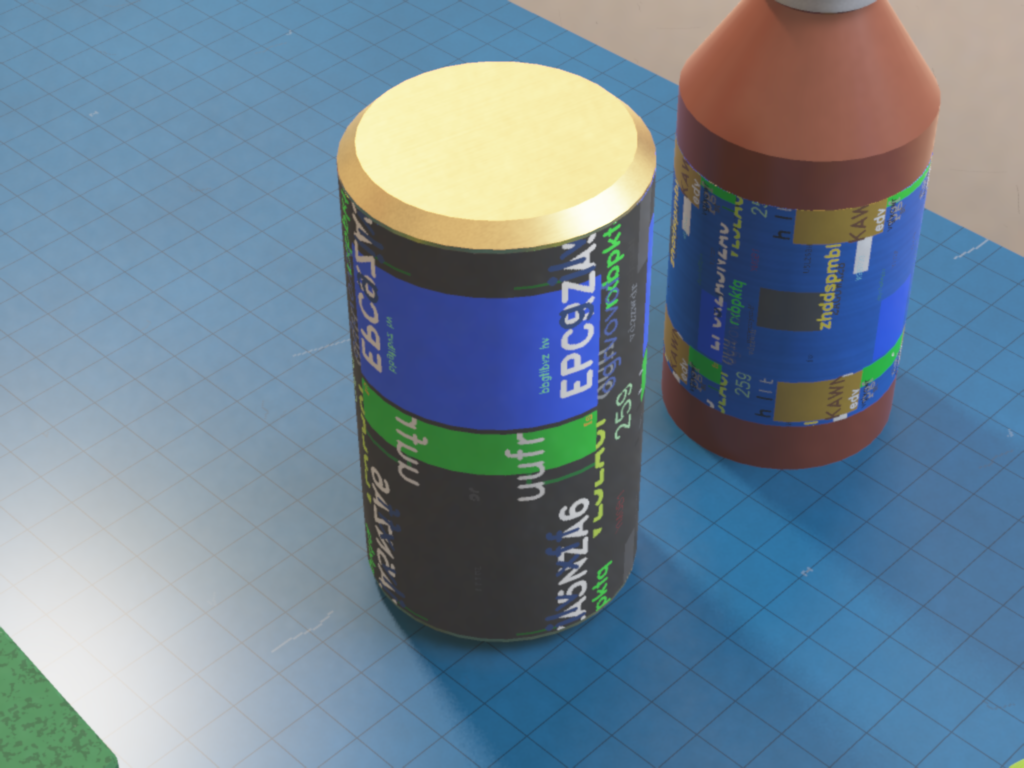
Is the surface at column 123, row 706 nearer than 79 cm to the camera or not? Write 1 for yes and 0 for no.
1
From this vantage point, how far off is the can at pixel column 499, row 343?
39.8 cm
Estimate the distance from the camera to the surface at column 606, row 172.
39.5 cm
The surface at column 621, row 128 to the can at pixel column 499, row 343, how far?
5.2 cm
Estimate the distance from the camera to the surface at column 882, row 378.
49.9 cm
What's the depth to the surface at column 649, row 15?
85.6 cm
At what distance from the camera does the surface at column 621, row 128 appear?
40.7 cm
